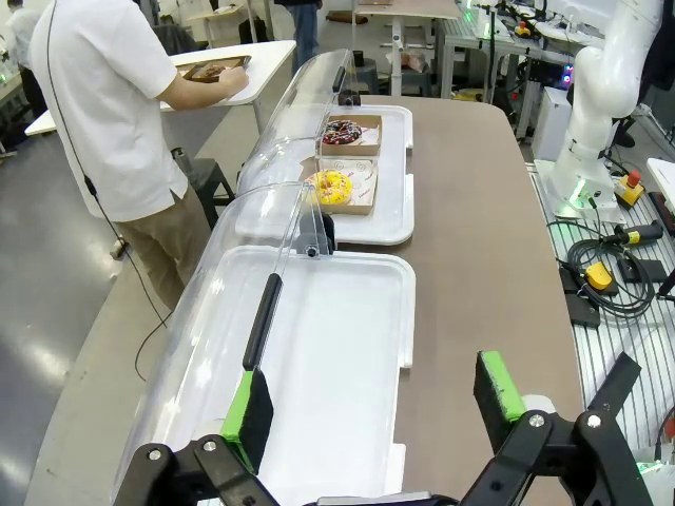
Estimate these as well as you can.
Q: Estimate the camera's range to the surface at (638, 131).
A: 2.341 m
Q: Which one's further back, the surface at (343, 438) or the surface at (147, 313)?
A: the surface at (147, 313)
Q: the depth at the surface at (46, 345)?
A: 1.547 m
